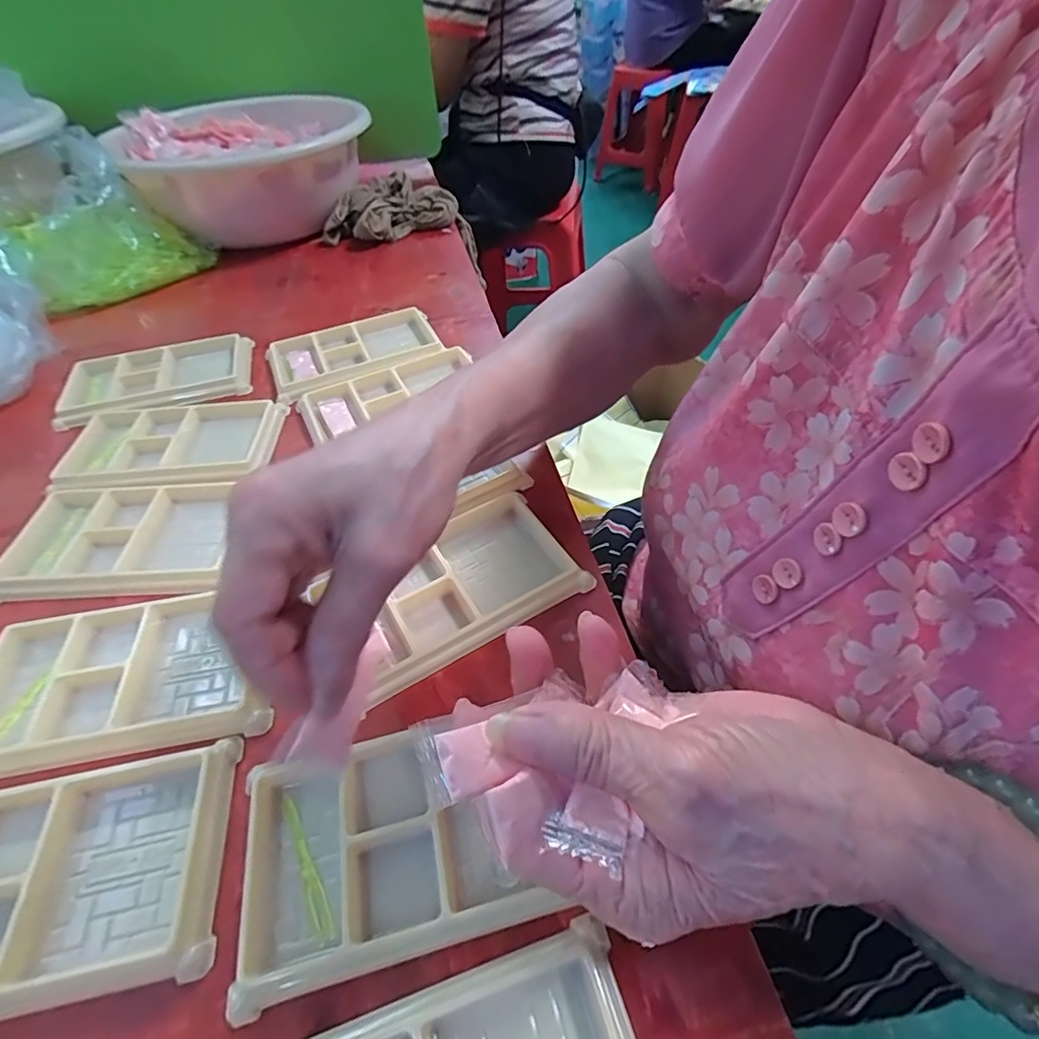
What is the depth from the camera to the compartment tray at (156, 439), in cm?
35.3
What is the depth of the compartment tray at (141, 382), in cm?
40.6
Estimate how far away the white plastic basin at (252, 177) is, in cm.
59.7
